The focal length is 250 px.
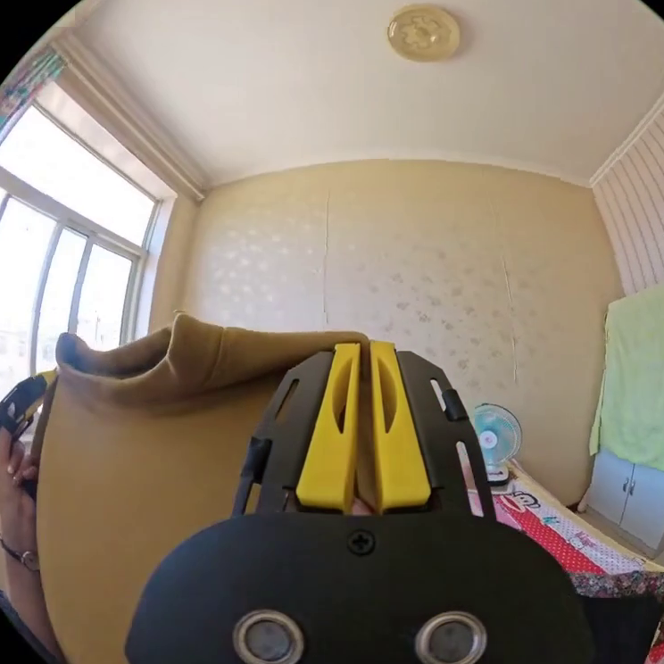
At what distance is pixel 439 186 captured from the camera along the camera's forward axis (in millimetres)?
1725

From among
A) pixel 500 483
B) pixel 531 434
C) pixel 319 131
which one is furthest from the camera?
pixel 319 131

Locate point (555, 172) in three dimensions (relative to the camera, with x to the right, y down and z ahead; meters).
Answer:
(2.055, -1.595, 1.496)

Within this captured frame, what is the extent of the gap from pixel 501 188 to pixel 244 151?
2.250m

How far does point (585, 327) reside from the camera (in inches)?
51.24

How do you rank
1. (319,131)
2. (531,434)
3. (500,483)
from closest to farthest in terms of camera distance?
1. (500,483)
2. (531,434)
3. (319,131)

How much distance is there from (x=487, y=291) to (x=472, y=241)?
398 millimetres

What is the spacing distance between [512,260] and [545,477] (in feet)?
5.444

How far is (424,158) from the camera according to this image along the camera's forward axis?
70.24 inches

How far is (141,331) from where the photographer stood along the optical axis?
5.630ft

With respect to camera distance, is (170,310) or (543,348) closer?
(543,348)

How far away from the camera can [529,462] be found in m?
1.252

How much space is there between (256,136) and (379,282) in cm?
164.8

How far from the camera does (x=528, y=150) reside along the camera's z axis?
142.0 centimetres

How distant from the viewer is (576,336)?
4.307 ft

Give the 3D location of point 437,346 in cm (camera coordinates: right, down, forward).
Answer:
(68.9, 9.0, 154.0)

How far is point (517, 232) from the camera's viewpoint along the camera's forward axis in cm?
153.8

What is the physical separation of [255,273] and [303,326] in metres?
0.628

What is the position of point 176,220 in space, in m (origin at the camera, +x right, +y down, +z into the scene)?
(-1.430, -1.013, 1.949)

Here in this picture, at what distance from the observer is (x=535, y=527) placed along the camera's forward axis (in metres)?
0.598

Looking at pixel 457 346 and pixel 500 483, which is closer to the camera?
pixel 500 483

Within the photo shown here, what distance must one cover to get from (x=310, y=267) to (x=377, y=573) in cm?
185.7

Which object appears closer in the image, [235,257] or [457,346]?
[457,346]
